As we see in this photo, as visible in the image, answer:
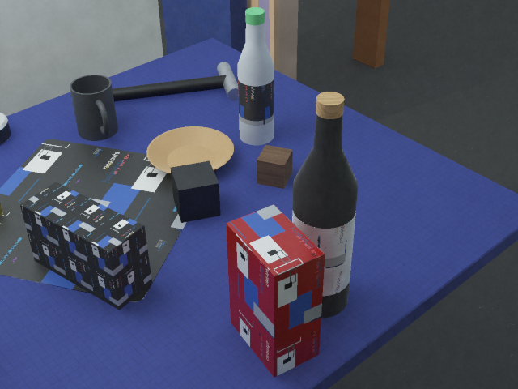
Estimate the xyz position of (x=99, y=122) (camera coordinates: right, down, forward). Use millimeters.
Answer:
(-274, -123, 1265)

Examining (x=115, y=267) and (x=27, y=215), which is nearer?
(x=115, y=267)

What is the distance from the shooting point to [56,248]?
0.977 metres

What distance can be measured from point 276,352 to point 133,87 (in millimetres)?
705

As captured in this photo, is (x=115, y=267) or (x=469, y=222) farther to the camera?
(x=469, y=222)

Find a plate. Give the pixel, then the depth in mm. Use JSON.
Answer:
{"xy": [189, 147], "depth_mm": 1255}

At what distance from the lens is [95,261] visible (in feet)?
3.054

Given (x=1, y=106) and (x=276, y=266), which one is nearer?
(x=276, y=266)

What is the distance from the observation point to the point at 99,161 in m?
1.231

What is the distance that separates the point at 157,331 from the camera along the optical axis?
3.056ft

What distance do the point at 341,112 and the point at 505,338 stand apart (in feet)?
4.409

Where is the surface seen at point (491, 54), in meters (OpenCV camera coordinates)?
(1.016, -0.609, 3.214)

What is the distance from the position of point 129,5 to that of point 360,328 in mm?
1055

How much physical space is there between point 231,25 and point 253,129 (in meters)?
1.168

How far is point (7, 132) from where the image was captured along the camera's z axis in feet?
4.197

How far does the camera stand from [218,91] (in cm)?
142.0

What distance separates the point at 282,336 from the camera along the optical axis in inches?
32.96

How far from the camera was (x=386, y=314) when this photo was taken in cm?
95.1
